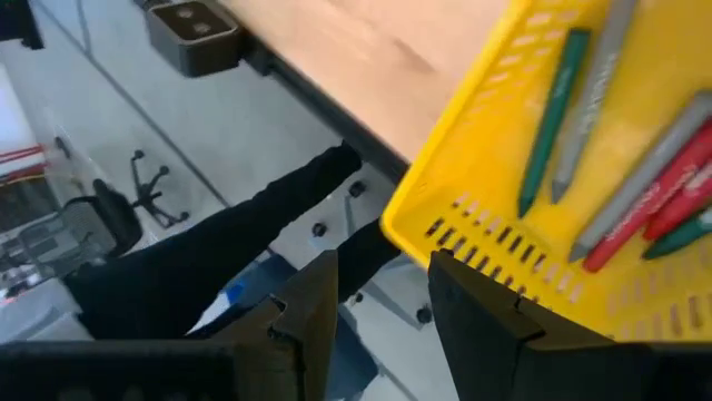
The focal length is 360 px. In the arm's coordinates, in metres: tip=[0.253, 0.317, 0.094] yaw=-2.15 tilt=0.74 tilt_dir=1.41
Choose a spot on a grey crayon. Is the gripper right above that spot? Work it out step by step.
Grey crayon: pixel (691, 118)
Going straight down, the gripper lands at: (512, 143)
Offset right in the picture ≈ 0.056 m
Offset up in the picture ≈ 0.029 m
Picture right, in the arm's axes = (cos(yaw), sin(yaw)) = (cos(-2.15), sin(-2.15)) = (-0.547, -0.837)
Picture up, in the arm's axes = (-sin(yaw), cos(yaw)) = (0.837, -0.547)
Move = offset right × picture right + offset up × picture up = 0.056 × (-0.547, -0.837) + 0.029 × (0.837, -0.547) = (-0.006, -0.063) m
Goal = tip + move = (0.253, 0.317) + (-0.006, -0.063) = (0.247, 0.254) m
Distance to move = √((-0.006)² + (-0.063)²) = 0.063 m
Lined up (within 0.02 m)? 0.063 ≥ 0.02, so no
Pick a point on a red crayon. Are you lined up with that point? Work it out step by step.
Red crayon: pixel (685, 165)
Going straight down, the gripper lands at: (512, 143)
Offset right in the picture ≈ 0.061 m
Offset up in the picture ≈ 0.014 m, after correcting for the viewing angle (in raw pixels, the point is below the landing spot)
Picture right, in the arm's axes = (cos(yaw), sin(yaw)) = (cos(-2.15), sin(-2.15)) = (-0.547, -0.837)
Picture up, in the arm's axes = (-sin(yaw), cos(yaw)) = (0.837, -0.547)
Move = offset right × picture right + offset up × picture up = 0.061 × (-0.547, -0.837) + 0.014 × (0.837, -0.547) = (-0.022, -0.059) m
Goal = tip + move = (0.253, 0.317) + (-0.022, -0.059) = (0.231, 0.258) m
Distance to move = √((-0.022)² + (-0.059)²) = 0.063 m
Lined up (within 0.02 m)? 0.063 ≥ 0.02, so no
